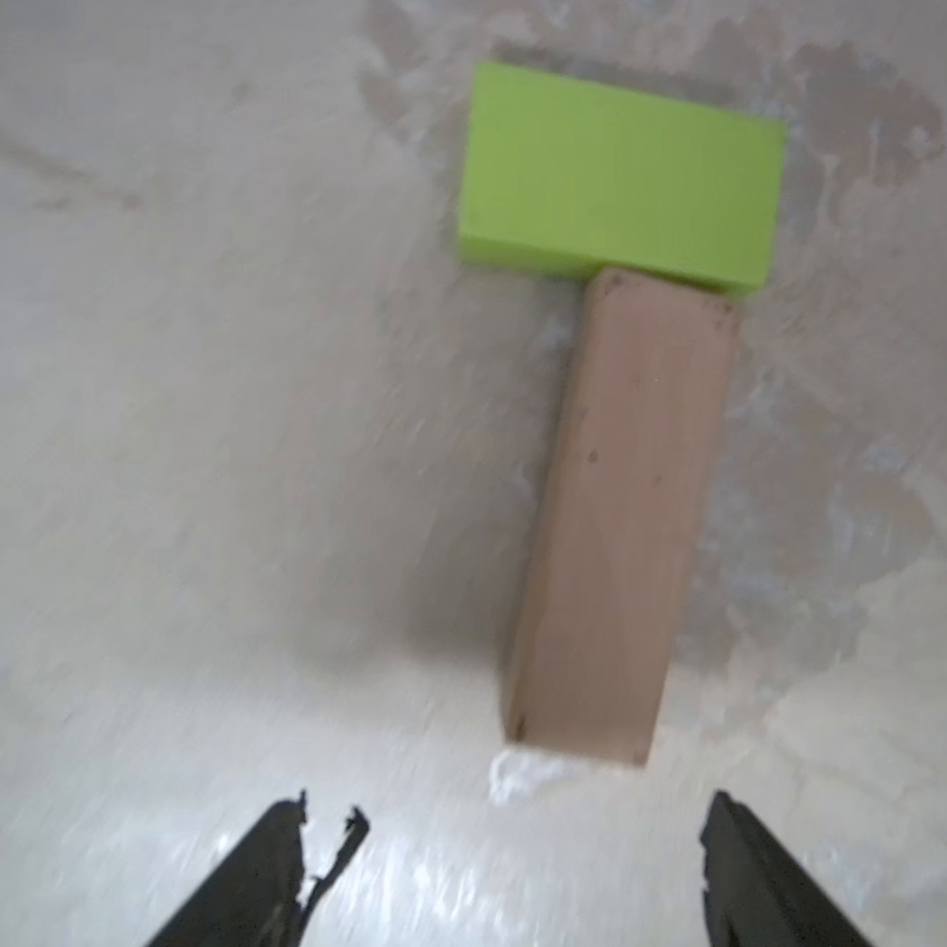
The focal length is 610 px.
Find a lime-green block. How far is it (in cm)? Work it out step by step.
Location: (604, 175)
Endpoints: (466, 160), (776, 205)
Span in pixels = sqrt((776 - 466)**2 + (205 - 160)**2) = 313 px
Actual span ~ 5.9 cm
Distance = focal length * actual span / span in pixels = 610 * 5.9 / 313 = 11.5 cm
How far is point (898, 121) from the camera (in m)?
0.134
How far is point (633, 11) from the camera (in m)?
0.124
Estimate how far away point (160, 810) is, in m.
0.126
